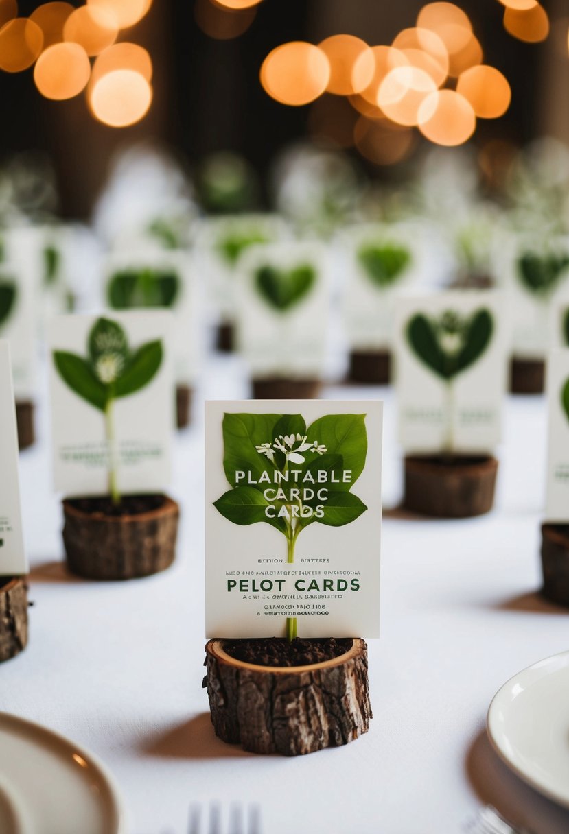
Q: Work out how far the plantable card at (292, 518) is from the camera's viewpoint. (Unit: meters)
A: 0.547 meters
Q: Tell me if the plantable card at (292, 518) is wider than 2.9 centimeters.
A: Yes
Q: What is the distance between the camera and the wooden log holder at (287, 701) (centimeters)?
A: 52.1 centimeters
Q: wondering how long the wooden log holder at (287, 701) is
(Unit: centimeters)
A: 5.9 centimeters
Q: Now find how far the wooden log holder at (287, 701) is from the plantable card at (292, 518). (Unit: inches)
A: 2.7 inches
